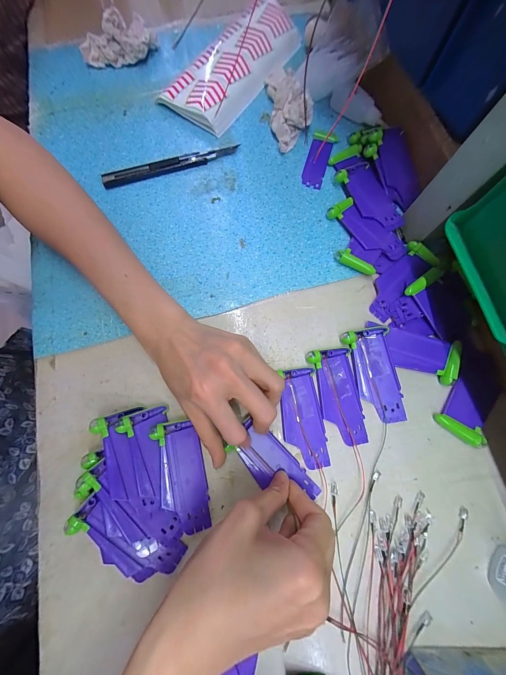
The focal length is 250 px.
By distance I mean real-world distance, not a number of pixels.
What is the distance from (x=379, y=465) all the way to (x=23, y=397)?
0.446 meters

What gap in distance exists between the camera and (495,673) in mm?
177

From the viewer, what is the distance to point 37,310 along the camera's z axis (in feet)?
0.832

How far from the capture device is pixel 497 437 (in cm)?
25.3

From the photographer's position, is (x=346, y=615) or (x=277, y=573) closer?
(x=277, y=573)

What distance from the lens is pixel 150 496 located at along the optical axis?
8.06 inches

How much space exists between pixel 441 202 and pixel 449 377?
169mm

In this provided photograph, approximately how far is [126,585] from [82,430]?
0.423 feet

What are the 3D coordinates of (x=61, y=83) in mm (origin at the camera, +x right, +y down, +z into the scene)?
(-250, -333, 326)

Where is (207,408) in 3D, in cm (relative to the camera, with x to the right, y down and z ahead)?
(-3.3, 5.1, 17.8)

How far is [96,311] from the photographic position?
25.3cm

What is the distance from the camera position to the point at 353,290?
26.6 cm

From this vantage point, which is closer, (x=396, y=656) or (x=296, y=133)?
(x=396, y=656)

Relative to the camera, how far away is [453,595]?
20.2cm

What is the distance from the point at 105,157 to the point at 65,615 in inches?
17.58

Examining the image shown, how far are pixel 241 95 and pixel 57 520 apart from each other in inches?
19.65

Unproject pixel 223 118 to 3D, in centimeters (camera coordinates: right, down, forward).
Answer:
(-3.6, -27.0, 30.6)

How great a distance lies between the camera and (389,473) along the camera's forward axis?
0.224 meters

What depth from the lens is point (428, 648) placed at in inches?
7.52

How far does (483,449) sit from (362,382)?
0.400 ft

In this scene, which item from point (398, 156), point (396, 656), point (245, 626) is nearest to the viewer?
point (245, 626)

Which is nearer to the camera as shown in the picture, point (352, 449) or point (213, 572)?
point (213, 572)

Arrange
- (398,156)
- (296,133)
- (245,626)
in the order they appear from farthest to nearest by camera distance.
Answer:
1. (296,133)
2. (398,156)
3. (245,626)
